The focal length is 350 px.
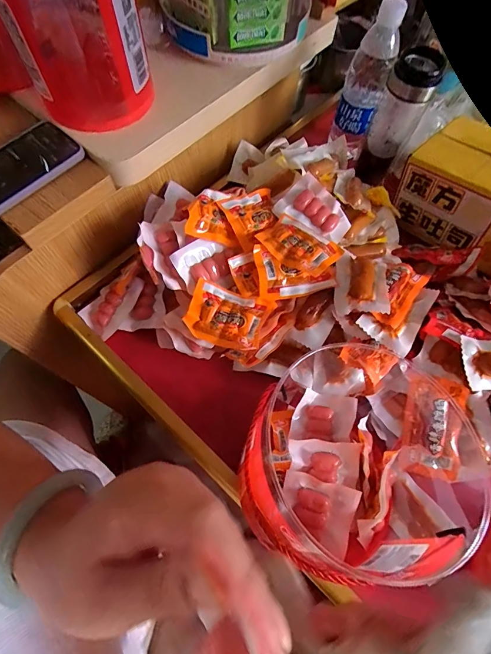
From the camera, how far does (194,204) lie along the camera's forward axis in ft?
1.321

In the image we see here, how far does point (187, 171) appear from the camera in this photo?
0.511 metres

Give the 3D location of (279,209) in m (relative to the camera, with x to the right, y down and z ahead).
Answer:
(0.043, -0.151, 0.446)

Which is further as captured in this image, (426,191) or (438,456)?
(426,191)

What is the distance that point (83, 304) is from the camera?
466mm

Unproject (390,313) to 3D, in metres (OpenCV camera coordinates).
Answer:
(0.158, -0.015, 0.379)

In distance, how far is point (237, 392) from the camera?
0.446 m

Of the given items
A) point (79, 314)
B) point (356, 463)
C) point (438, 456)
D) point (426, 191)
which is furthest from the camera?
point (426, 191)

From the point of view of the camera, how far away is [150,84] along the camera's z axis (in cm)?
42.2

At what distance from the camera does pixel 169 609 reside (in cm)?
13.1

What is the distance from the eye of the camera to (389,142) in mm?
514

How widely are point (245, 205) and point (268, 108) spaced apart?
0.830 feet

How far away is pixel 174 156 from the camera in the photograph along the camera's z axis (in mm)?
459

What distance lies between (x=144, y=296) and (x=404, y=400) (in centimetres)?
34.6

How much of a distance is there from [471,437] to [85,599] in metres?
0.403

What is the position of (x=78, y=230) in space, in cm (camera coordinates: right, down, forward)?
(-20.4, -11.8, 42.1)

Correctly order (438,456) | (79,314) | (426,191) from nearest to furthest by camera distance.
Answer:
(438,456)
(79,314)
(426,191)

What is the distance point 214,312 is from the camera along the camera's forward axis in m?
0.399

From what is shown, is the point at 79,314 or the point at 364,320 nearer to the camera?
the point at 364,320

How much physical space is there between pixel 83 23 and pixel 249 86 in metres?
0.220

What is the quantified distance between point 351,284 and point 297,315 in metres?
0.072

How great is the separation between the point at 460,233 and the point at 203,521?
52.7cm

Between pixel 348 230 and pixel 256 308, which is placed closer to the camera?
pixel 256 308
